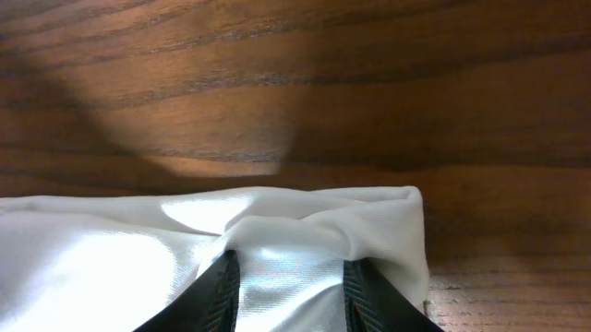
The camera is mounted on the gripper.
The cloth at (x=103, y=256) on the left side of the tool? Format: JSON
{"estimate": true}
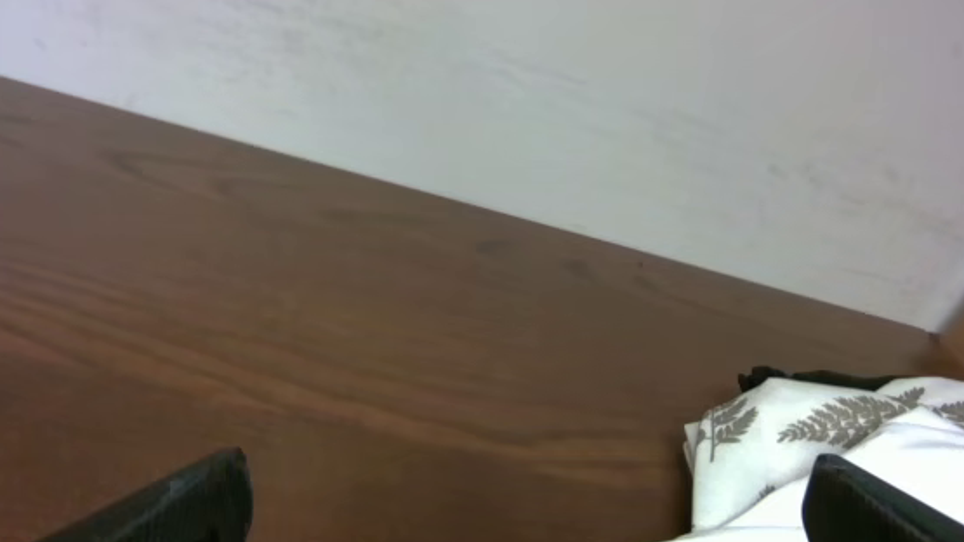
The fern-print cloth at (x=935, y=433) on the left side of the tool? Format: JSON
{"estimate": false}
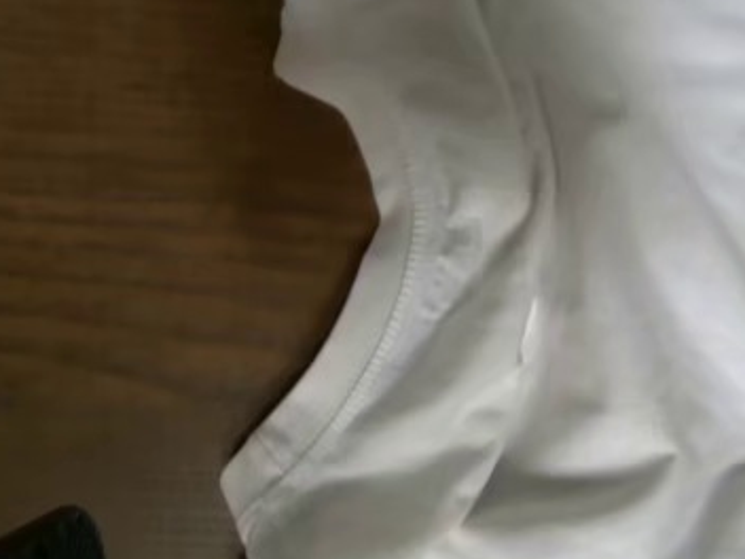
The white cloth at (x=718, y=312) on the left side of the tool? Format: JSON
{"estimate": false}
